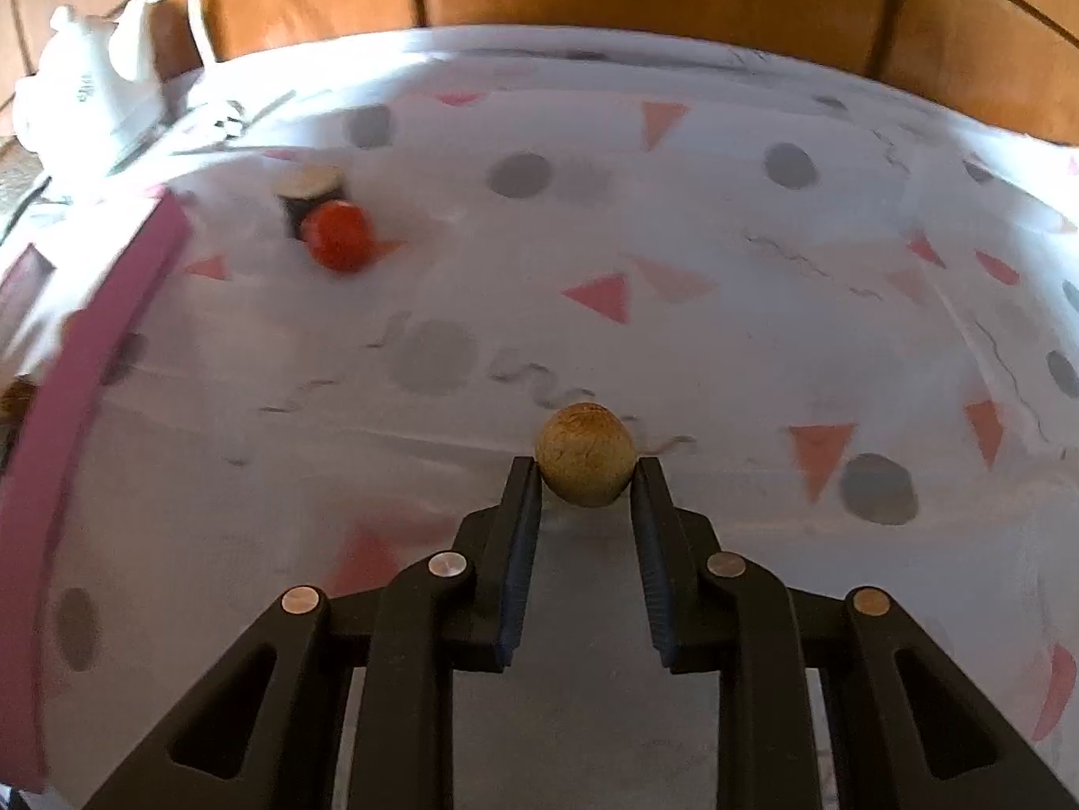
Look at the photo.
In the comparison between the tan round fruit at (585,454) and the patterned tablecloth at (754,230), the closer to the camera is the tan round fruit.
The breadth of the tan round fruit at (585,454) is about 25mm.
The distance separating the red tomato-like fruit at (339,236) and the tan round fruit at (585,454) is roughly 136mm.
